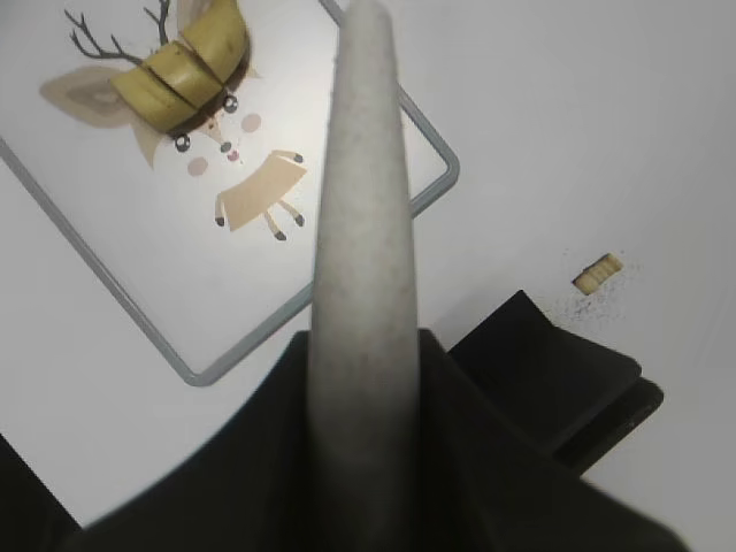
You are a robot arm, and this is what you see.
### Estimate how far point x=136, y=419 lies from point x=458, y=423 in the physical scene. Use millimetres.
341 mm

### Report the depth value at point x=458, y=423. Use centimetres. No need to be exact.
8 cm

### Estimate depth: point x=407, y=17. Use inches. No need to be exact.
14 in

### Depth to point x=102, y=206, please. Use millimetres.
359 mm

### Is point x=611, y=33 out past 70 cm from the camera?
no

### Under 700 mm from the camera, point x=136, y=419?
yes

